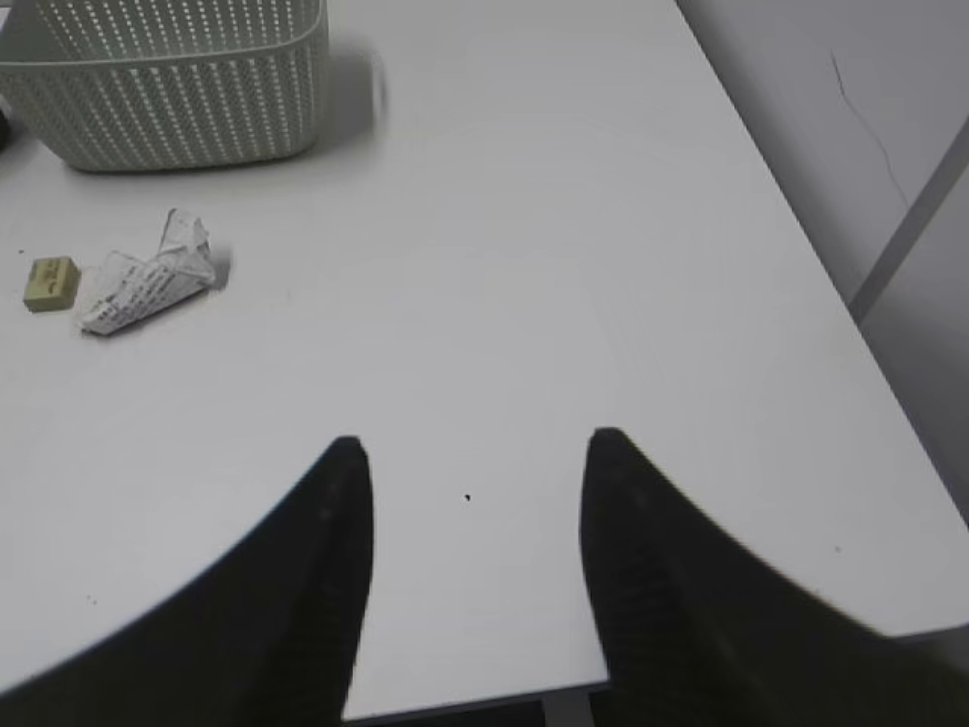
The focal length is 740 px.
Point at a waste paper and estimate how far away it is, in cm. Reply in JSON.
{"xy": [146, 280], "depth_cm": 41.2}
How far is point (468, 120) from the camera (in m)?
0.529
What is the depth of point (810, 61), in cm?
48.7
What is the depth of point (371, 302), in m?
0.427
